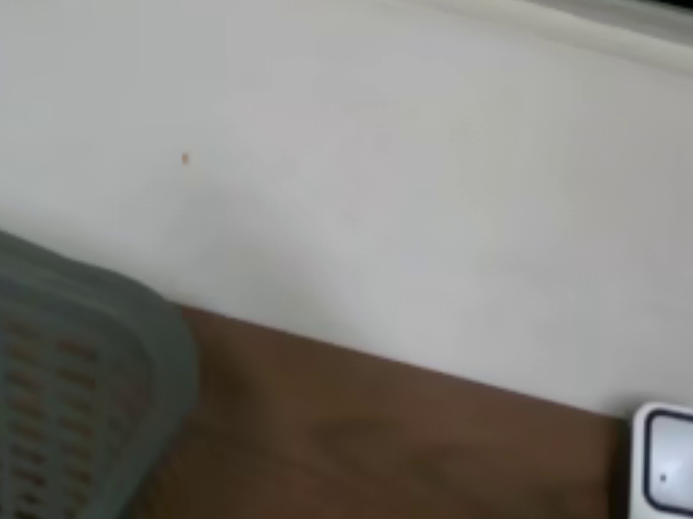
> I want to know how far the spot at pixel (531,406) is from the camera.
81.7 centimeters
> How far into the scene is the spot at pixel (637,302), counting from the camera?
72.4 centimeters
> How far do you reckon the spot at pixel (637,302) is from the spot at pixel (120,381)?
43.6 centimeters
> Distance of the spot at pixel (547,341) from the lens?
77.5 centimeters
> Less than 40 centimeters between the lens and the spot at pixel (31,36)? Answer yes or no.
No
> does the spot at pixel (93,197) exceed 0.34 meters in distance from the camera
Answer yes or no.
Yes
